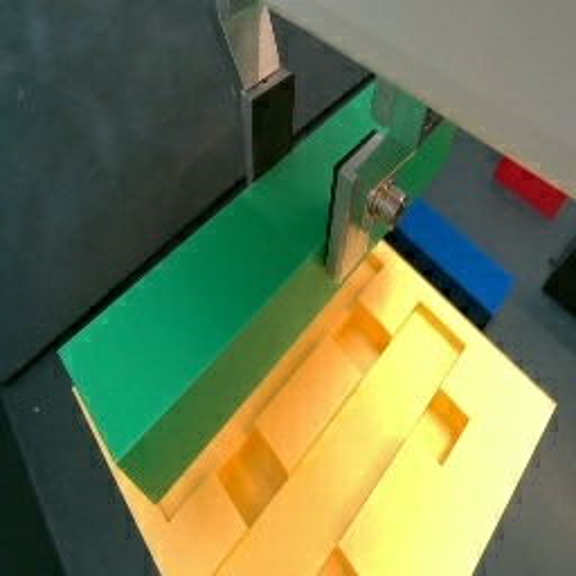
In this picture, how far from the camera is the point at (x=244, y=448) in inches?
=> 10 inches
Depth to the point at (x=388, y=464), please. In inches, please.
=> 9 inches
Find the distance between the point at (x=426, y=417) and the camera. In inches, please.
=> 10 inches
Determine whether the point at (x=561, y=406) is located at a distance greater than 5 inches from the camera. True or false?
=> true
How far away from the viewer does the point at (x=192, y=507) sit in inches?
=> 8 inches
How do the point at (x=356, y=113) and the point at (x=154, y=192) compare, which is closer to the camera?
=> the point at (x=356, y=113)
Distance between the point at (x=356, y=113) and the point at (x=561, y=406) please
In inches, please.
=> 10 inches
